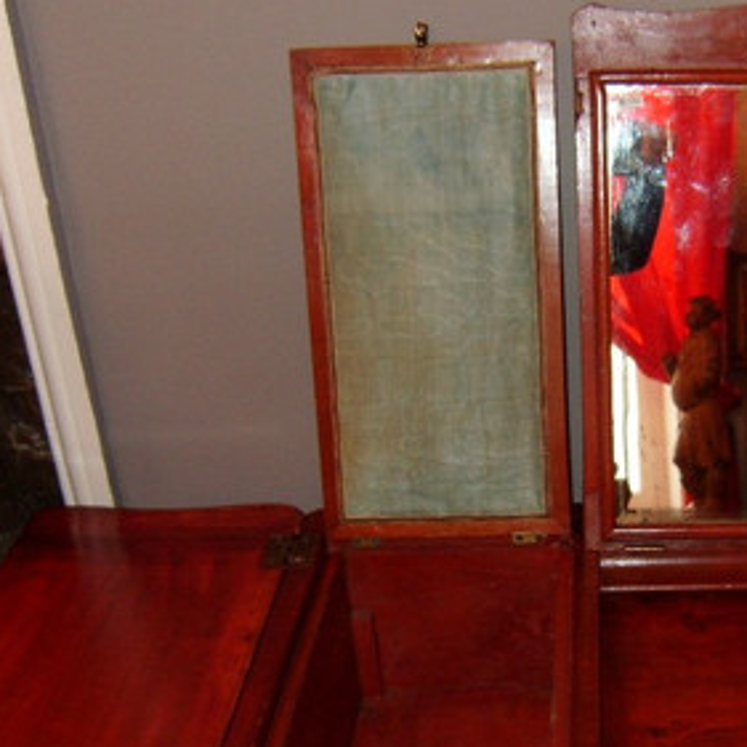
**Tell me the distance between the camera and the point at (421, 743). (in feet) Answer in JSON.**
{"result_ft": 4.4}

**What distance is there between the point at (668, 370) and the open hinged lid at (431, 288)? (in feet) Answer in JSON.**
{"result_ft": 0.6}

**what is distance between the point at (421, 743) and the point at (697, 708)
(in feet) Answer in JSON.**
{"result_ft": 0.8}

